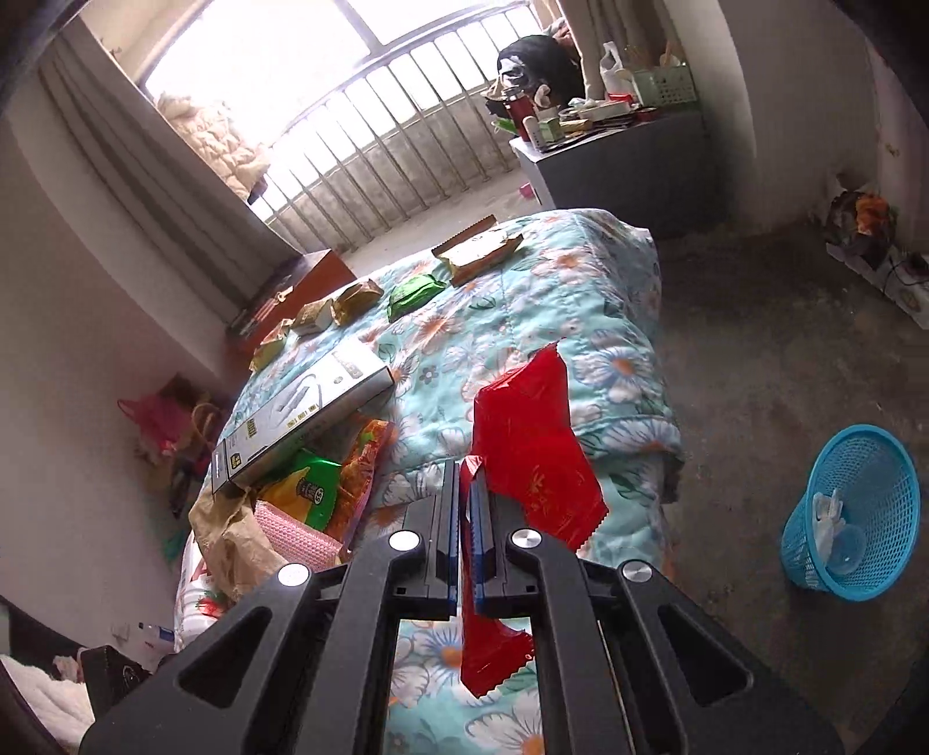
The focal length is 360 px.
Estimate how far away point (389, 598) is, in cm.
6.1
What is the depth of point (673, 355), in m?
0.736
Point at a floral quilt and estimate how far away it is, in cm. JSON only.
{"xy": [582, 281], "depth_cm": 30.0}
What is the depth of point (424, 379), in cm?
31.5
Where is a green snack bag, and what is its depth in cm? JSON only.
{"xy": [417, 289], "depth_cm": 40.4}
